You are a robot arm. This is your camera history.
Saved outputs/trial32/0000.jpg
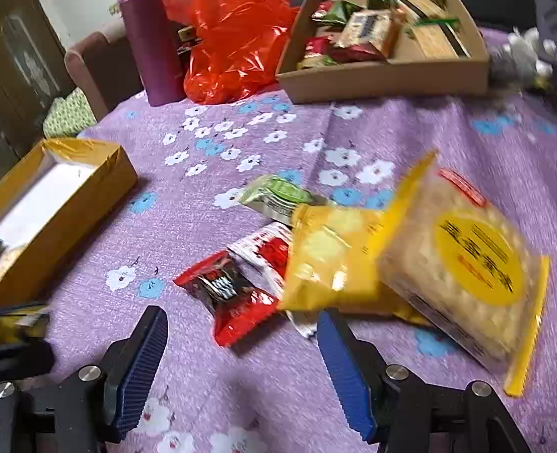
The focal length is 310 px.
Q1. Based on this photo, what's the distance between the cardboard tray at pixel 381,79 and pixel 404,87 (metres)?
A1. 0.022 m

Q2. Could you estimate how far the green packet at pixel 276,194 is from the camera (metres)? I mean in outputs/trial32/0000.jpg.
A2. 0.188 m

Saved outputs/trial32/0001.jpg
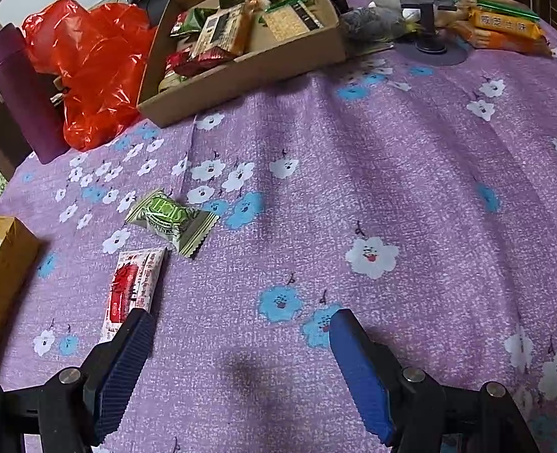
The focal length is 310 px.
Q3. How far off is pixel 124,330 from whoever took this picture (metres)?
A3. 0.091 m

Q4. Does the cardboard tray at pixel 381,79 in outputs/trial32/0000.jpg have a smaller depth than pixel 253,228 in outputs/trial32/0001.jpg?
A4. Nope

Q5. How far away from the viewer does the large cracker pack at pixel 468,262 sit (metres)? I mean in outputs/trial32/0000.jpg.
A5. 0.113 m

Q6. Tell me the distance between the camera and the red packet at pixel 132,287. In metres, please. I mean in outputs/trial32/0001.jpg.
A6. 0.169 m

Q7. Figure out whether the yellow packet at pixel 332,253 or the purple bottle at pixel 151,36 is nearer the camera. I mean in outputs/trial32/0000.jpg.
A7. The yellow packet

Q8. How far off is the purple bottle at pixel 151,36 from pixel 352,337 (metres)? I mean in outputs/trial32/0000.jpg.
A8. 0.440 m

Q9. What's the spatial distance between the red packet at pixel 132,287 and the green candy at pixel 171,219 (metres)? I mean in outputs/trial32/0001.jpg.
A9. 0.049 m

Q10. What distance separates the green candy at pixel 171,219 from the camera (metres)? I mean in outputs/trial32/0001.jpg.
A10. 0.184 m

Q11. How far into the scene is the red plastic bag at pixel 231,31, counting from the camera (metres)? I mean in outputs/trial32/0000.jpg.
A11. 0.323 m

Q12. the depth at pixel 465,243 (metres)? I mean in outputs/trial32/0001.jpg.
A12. 0.141 m

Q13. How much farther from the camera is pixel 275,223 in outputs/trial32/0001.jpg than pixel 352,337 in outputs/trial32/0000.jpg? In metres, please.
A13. 0.088 m

